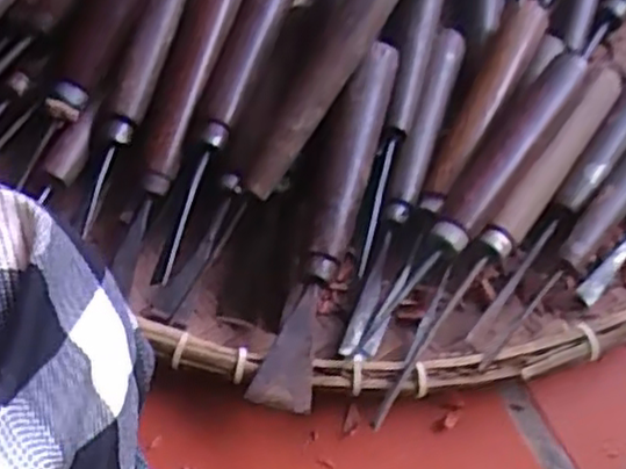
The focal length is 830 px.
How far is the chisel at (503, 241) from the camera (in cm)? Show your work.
Opposite edges: (610, 68), (375, 422)
Physical span ≈ 18.8 cm
Span in pixels = √((610 − 375)² + (422 − 68)²) = 425 px
Depth = focal length × physical span / span in pixels = 830 × 18.8 / 425 = 36.7 cm
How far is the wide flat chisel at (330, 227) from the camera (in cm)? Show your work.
Opposite edges: (374, 43), (281, 409)
Physical span ≈ 16.2 cm
Span in pixels = √((374 − 281)² + (409 − 43)²) = 378 px
Depth = focal length × physical span / span in pixels = 830 × 16.2 / 378 = 35.6 cm
